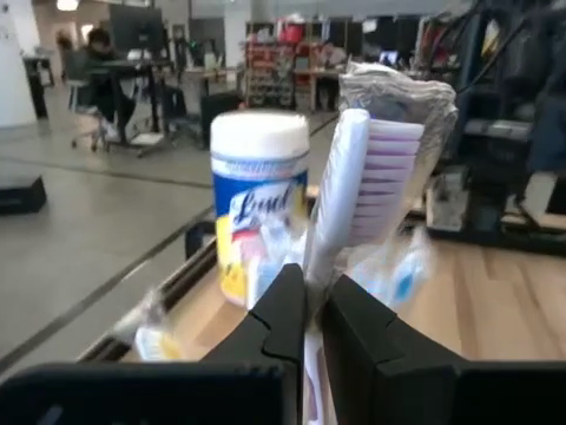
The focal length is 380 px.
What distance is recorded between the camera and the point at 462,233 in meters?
0.58

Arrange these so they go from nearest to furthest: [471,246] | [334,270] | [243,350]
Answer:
[243,350] < [334,270] < [471,246]

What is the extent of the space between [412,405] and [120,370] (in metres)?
0.04

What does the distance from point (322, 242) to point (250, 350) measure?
0.03 meters

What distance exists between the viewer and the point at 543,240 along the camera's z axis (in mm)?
543

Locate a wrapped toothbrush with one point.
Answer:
(367, 177)

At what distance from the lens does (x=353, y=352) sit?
0.228 ft

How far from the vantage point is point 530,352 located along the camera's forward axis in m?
0.36

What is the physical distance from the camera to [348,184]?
3.11 inches

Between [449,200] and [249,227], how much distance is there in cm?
36.8

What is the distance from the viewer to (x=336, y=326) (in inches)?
3.13

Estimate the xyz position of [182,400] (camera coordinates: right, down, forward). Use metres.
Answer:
(-0.010, 0.018, 0.035)

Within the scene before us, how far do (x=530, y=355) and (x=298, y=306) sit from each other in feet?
1.24

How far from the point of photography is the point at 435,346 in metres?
0.06

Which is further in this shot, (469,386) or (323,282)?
(323,282)

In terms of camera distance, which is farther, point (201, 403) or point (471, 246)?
point (471, 246)

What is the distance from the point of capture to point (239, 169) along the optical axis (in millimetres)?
344

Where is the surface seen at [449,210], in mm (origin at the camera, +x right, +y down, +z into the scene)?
(256, -3, 591)
